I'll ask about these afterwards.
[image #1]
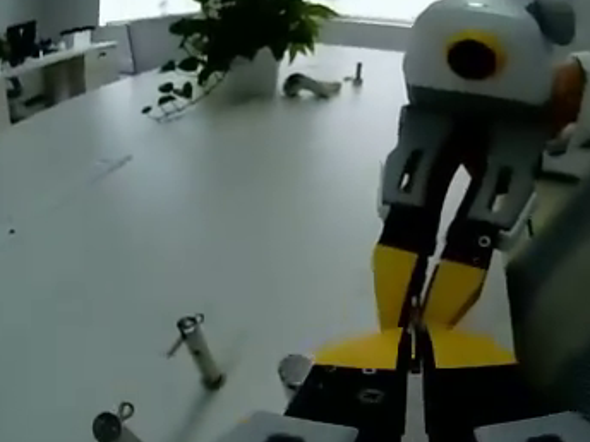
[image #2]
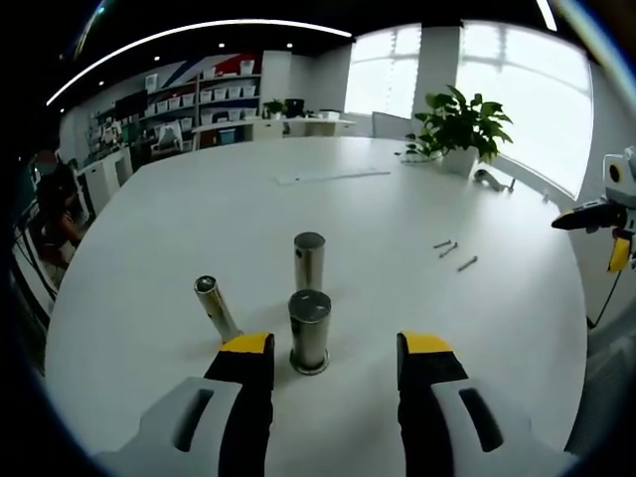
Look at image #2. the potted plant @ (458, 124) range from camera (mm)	595
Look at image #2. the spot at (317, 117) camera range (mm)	3243
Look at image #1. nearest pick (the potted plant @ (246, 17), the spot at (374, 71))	potted plant @ (246, 17)
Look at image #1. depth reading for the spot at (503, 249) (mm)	149
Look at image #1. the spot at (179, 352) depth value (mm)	268
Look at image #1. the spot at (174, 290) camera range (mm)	327
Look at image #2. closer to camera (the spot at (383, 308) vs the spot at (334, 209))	spot at (383, 308)
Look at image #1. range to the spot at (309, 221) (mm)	417
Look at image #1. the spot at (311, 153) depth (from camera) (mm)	577
